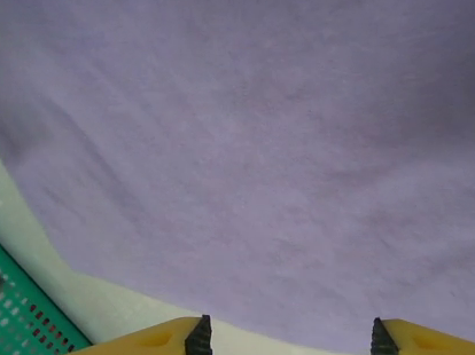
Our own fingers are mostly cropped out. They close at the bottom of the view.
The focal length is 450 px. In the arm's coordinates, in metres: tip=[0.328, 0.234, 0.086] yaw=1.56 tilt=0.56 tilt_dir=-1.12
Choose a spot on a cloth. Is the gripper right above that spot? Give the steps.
Cloth: pixel (335, 97)
Where the gripper would land: (398, 166)
Offset right in the picture ~ -0.023 m
Offset up in the picture ~ 0.016 m
Picture right, in the arm's axes = (cos(yaw), sin(yaw)) = (cos(1.56), sin(1.56)) = (0.011, 1.000)
Picture up, in the arm's axes = (-sin(yaw), cos(yaw)) = (-1.000, 0.011)
Move = offset right * picture right + offset up * picture up = -0.023 * (0.011, 1.000) + 0.016 * (-1.000, 0.011) = (-0.016, -0.023) m
Target = tip + move = (0.328, 0.234) + (-0.016, -0.023) = (0.312, 0.211) m
Length of the move = sqrt((-0.016)**2 + (-0.023)**2) = 0.028 m
Lined up (within 0.02 m)? 0.028 >= 0.02, so no
